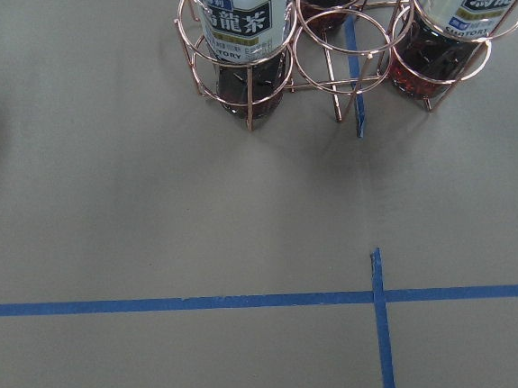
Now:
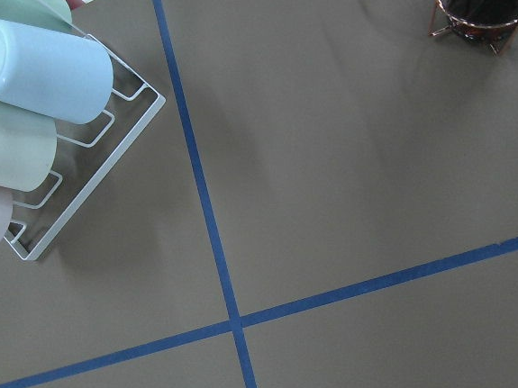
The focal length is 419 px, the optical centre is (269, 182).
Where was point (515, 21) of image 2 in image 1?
[250, 105]
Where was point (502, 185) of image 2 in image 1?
[207, 247]
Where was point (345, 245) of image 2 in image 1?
[48, 262]
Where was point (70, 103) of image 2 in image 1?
out of view
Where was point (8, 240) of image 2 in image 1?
out of view
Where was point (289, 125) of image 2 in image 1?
[48, 131]
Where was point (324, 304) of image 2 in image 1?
[3, 315]
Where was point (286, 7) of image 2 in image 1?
[94, 23]
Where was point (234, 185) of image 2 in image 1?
out of view
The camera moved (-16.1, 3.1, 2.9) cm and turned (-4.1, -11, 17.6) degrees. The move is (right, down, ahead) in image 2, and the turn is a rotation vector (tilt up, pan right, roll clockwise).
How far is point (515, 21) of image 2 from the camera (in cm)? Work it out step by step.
Same point in image 1: (250, 105)
Lens distortion: small
With the camera's turn undone = (250, 105) rotated by (4.1, 11, -17.6) degrees = (302, 71)
Disparity in x = 302 - 515 = -213 px
Pixels from centre = 302 - 269 = 33 px
Depth = (focal length · move right - pixels from centre · move ahead) / disparity = (419 · (-16.1) - 33 · 2.9) / (-213) = (-6745.9 - 95.7) / (-213) = -6841.6 / (-213) = 32.1 cm
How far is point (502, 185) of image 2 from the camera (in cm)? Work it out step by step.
Same point in image 1: (207, 247)
Lens distortion: small
With the camera's turn undone = (207, 247) rotated by (4.1, 11, -17.6) degrees = (305, 220)
Disparity in x = 305 - 502 = -197 px
Pixels from centre = 305 - 269 = 36 px
Depth = (focal length · move right - pixels from centre · move ahead) / disparity = (419 · (-16.1) - 36 · 2.9) / (-197) = (-6745.9 - 104.4) / (-197) = -6850.3 / (-197) = 34.8 cm
